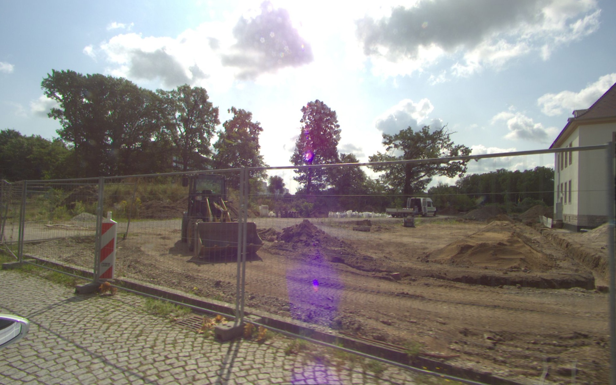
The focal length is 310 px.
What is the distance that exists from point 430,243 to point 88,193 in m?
24.6

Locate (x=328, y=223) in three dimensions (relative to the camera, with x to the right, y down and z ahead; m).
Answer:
(1.83, 2.14, 28.20)

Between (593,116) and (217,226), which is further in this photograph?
(593,116)

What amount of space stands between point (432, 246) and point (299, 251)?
9.38 meters

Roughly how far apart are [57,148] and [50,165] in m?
4.96

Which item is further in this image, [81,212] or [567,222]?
[567,222]

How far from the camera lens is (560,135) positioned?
34896 millimetres

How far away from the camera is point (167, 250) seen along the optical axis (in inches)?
384

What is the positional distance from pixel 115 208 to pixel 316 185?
4608cm

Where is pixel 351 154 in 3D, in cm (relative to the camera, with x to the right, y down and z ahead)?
(805, -798, 5913)

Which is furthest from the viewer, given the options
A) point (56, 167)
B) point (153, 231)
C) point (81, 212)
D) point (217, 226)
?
point (56, 167)

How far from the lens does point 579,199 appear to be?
29.0m

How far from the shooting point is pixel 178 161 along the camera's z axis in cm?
6834

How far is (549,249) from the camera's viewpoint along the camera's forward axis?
16.3m

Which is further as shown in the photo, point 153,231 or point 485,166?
point 153,231

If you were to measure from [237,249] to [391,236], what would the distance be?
13734 mm

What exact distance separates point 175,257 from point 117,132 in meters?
70.4

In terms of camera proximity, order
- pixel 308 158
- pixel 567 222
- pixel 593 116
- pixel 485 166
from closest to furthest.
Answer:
pixel 485 166 → pixel 593 116 → pixel 567 222 → pixel 308 158

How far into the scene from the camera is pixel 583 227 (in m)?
28.8

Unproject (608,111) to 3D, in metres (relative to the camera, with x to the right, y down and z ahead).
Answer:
(27.38, -7.66, 28.75)

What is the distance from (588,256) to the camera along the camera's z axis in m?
15.9

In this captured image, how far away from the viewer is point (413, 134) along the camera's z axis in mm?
69271

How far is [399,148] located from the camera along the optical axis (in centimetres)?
6189
